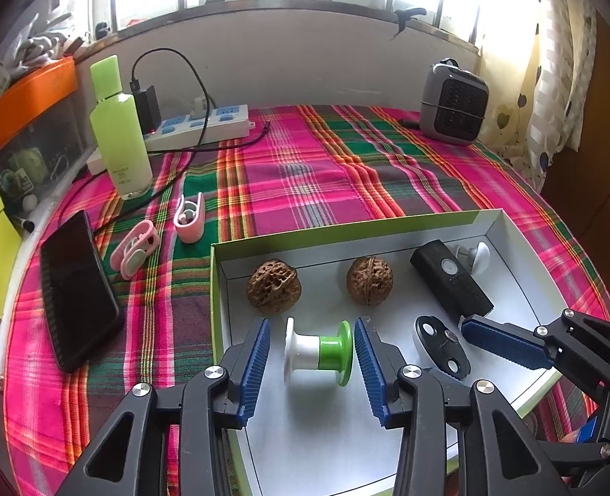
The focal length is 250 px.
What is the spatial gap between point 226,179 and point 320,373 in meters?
0.19

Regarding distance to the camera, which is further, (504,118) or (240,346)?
(504,118)

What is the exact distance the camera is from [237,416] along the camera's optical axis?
6.2cm

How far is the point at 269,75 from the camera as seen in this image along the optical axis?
0.41 metres

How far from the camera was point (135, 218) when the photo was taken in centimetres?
20.2

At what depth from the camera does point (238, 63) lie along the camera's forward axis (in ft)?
1.23

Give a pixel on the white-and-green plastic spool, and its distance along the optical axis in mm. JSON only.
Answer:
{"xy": [318, 351], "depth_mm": 105}

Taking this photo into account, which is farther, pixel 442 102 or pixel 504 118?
pixel 504 118

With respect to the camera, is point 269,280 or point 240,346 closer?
point 240,346

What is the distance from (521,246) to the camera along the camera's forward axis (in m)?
0.16

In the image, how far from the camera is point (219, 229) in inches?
7.56

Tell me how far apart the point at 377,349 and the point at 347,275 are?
69 mm

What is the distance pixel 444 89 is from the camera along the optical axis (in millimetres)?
277

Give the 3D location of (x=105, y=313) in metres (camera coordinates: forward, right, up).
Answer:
(0.130, -0.139, -0.043)

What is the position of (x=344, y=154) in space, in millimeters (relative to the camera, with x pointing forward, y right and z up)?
(283, 47, 111)

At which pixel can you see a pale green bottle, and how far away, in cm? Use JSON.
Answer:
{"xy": [119, 131], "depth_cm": 17.1}

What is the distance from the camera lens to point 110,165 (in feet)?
0.61

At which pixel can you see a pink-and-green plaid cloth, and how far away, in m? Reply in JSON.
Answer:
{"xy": [311, 172], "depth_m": 0.241}

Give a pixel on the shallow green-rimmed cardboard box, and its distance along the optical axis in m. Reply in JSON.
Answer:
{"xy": [294, 243], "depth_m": 0.150}

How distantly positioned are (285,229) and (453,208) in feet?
0.57

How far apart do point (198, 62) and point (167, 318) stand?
460mm

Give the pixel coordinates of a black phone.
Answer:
(76,296)
